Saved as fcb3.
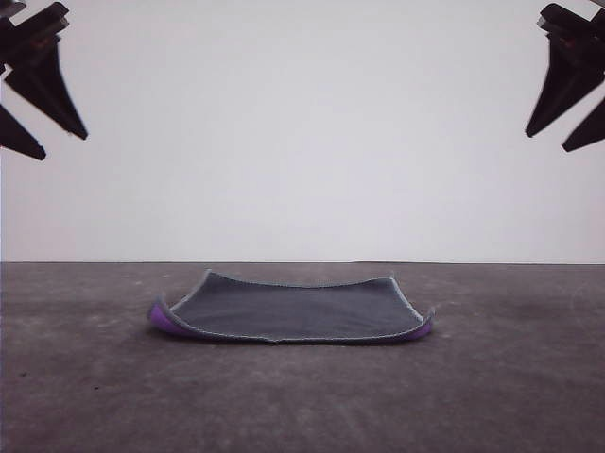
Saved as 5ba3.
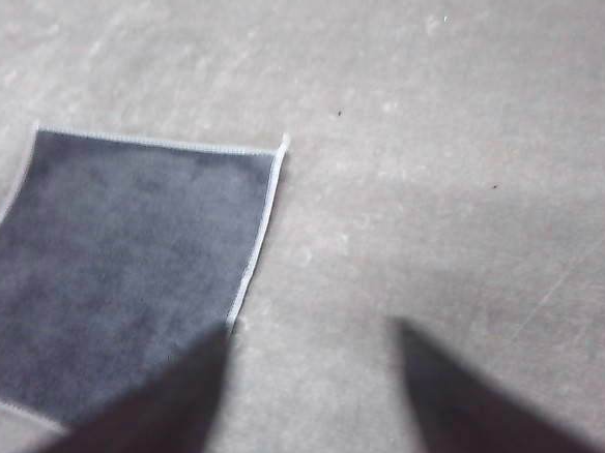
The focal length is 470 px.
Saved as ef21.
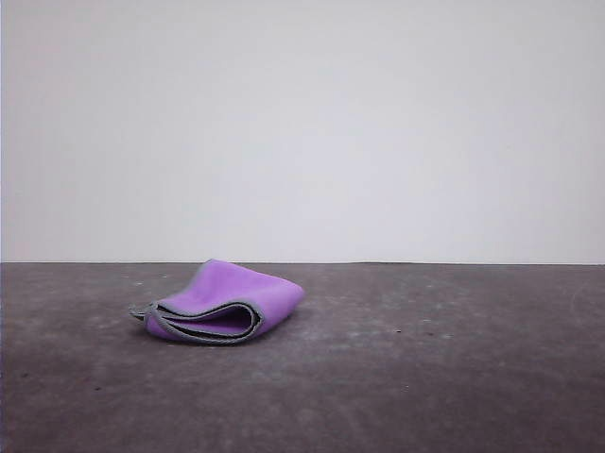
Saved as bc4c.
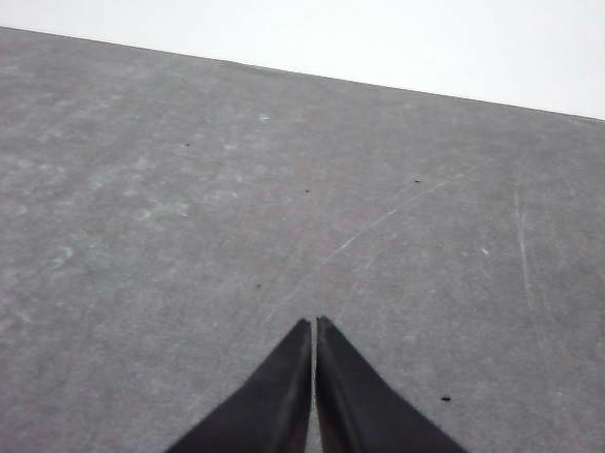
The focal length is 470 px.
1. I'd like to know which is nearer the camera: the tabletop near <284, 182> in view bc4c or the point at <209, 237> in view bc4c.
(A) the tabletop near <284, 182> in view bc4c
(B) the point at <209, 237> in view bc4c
(B) the point at <209, 237> in view bc4c
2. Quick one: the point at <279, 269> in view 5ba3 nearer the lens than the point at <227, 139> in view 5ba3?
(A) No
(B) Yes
(B) Yes
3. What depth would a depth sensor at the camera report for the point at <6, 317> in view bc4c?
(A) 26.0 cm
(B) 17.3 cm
(A) 26.0 cm
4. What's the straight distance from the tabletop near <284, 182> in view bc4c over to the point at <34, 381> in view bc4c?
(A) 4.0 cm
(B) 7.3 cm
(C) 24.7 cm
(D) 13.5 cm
(C) 24.7 cm
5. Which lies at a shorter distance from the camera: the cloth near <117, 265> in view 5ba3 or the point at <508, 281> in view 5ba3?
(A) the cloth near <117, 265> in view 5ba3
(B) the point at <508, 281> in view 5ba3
(B) the point at <508, 281> in view 5ba3
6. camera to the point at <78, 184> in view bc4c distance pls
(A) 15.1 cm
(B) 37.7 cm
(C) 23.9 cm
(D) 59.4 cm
(B) 37.7 cm
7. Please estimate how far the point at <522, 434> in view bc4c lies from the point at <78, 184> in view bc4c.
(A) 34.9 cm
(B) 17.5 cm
(A) 34.9 cm
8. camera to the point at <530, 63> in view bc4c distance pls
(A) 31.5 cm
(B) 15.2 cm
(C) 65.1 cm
(C) 65.1 cm
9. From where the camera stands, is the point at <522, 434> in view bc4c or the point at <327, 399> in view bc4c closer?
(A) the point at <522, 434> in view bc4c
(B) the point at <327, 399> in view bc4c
(B) the point at <327, 399> in view bc4c
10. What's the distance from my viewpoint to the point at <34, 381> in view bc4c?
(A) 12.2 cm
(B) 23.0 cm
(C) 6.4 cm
(B) 23.0 cm
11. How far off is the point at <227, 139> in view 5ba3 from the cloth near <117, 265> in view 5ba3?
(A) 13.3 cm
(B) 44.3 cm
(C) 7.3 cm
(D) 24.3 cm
(A) 13.3 cm
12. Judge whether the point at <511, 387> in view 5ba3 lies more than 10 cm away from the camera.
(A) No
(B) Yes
(B) Yes
